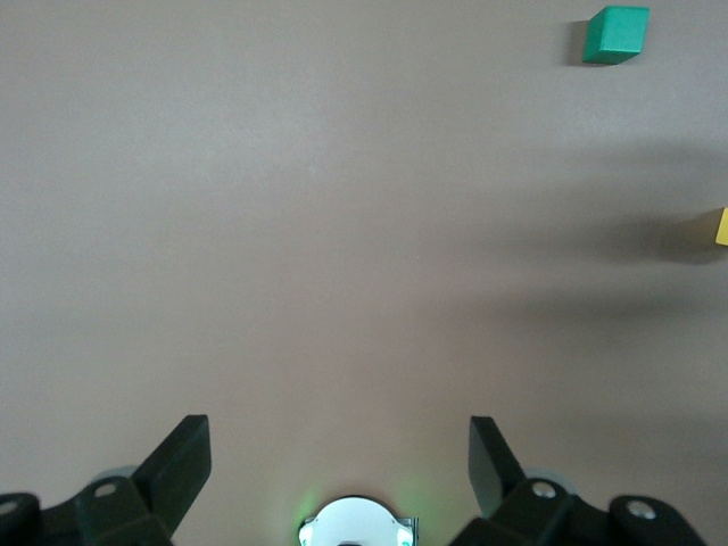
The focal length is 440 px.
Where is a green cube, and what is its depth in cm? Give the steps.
Location: (615, 34)
Edge pixels: (588, 30), (643, 39)
Size in the image = √((643 - 588)² + (39 - 30)²) = 56 px
Physical size ≈ 6.3 cm
Distance from the camera = focal length · physical size / size in the image = 440 · 6.3 / 56 = 49.5 cm
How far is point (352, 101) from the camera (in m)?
0.59
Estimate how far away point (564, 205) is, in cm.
60.8
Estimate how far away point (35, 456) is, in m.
0.75
